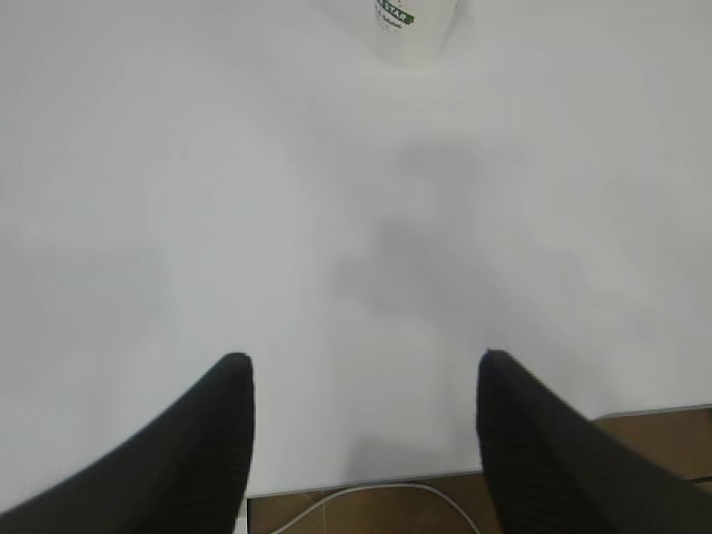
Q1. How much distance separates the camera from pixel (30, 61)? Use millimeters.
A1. 407 millimeters

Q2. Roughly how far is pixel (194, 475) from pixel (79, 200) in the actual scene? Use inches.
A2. 13 inches

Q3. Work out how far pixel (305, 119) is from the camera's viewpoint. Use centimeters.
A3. 40 centimeters

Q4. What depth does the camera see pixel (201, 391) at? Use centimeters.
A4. 10 centimeters

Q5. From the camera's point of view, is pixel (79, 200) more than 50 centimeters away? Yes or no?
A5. no

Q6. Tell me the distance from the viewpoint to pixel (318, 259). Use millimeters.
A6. 344 millimeters

